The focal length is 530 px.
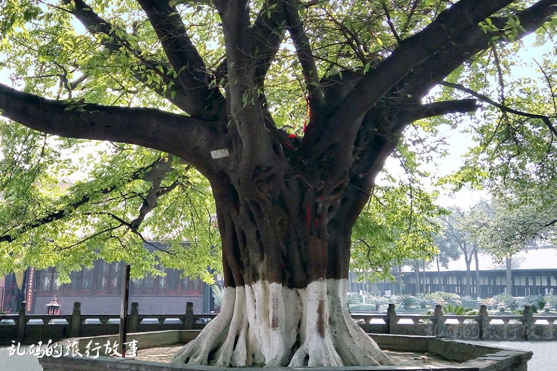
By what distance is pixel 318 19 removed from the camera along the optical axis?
7.82 m

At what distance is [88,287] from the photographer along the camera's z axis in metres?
33.3

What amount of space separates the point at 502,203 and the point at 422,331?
773cm

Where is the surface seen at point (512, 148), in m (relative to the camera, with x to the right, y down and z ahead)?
(5.22, -0.84, 11.80)

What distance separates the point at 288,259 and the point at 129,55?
14.2 feet

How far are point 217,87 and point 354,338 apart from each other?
185 inches

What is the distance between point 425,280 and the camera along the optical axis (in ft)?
178

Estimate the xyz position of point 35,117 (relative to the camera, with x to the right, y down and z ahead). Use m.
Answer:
(-3.55, -0.99, 7.70)

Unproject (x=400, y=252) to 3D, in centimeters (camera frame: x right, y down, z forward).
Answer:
(341, 187, 1473)

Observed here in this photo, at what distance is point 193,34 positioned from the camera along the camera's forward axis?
34.4 ft

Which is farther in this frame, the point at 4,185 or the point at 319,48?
the point at 4,185

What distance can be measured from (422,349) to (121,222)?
8500mm

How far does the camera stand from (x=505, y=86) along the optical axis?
36.9 ft

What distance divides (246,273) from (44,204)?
864 centimetres

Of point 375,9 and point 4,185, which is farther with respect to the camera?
point 4,185

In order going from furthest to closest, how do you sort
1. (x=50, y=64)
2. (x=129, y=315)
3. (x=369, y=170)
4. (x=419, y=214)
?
(x=129, y=315) > (x=419, y=214) > (x=50, y=64) > (x=369, y=170)

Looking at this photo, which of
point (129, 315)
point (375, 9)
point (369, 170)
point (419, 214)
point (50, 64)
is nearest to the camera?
point (375, 9)

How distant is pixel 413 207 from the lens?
577 inches

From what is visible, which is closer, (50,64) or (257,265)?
(257,265)

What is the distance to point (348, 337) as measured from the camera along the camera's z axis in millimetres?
8156

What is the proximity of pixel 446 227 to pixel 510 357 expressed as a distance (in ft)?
178

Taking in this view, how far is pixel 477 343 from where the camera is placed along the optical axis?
31.2 feet

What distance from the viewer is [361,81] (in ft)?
23.5
